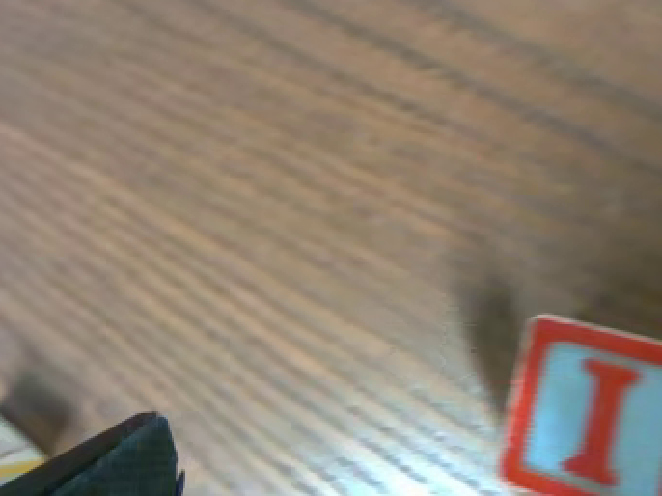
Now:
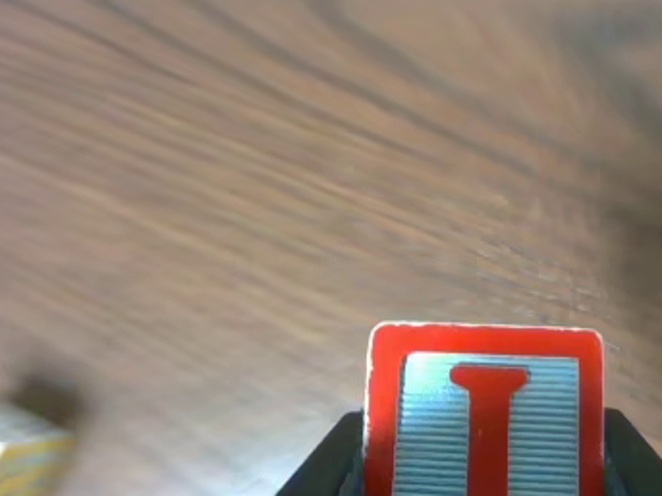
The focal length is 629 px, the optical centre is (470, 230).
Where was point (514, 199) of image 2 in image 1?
[585, 189]
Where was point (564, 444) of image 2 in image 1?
moved
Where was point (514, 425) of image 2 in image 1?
moved
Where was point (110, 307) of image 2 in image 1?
[101, 309]
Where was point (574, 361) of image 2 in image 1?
moved
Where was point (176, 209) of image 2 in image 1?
[175, 195]
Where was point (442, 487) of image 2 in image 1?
moved
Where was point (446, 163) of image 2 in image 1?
[494, 138]
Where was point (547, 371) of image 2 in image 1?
moved
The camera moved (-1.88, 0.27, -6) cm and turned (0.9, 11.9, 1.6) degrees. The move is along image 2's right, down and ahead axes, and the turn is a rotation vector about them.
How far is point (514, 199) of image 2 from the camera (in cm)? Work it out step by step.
In image 1: (585, 189)
Lens distortion: small
Without the rotation = (585, 189) rotated by (-0.9, -11.9, -1.6) degrees = (452, 198)
Disparity in x = 452 - 514 = -62 px
Pixels from centre = 452 - 470 = -18 px
Depth = (focal length * move right - pixels from centre * move ahead) / disparity = (629 * (-1.88) - (-18) * (-6)) / (-62) = (-1182.52 - 108) / (-62) = -1290.52 / (-62) = 20.8 cm
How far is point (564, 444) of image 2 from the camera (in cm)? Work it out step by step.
In image 1: it moved, so can't triangulate
Depth: about 7.8 cm
